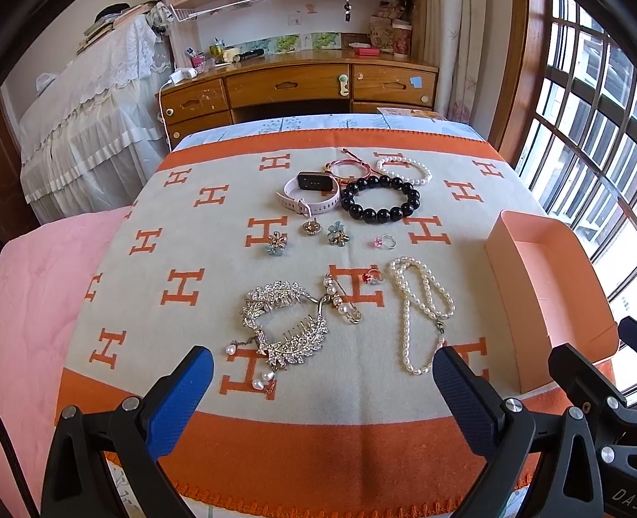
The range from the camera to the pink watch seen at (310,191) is 31.6 centimetres.
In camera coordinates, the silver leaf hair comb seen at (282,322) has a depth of 20.9 centimetres.
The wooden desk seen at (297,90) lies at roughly 85.5 centimetres from the camera.
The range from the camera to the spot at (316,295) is 22.3 centimetres.
